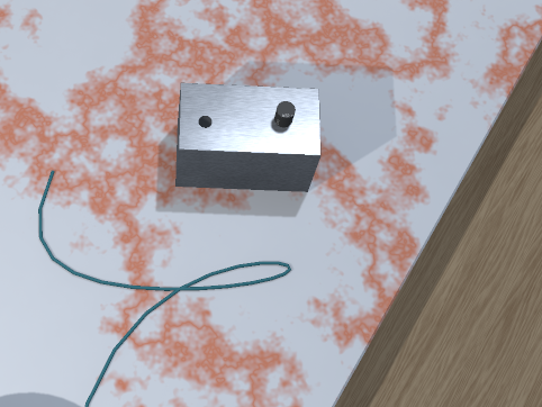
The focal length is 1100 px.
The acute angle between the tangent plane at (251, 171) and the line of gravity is 0 deg.
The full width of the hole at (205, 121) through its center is 0.5 in.
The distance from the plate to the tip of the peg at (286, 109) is 0.7 in.
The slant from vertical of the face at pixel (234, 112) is 90 deg.
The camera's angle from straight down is 23 deg.
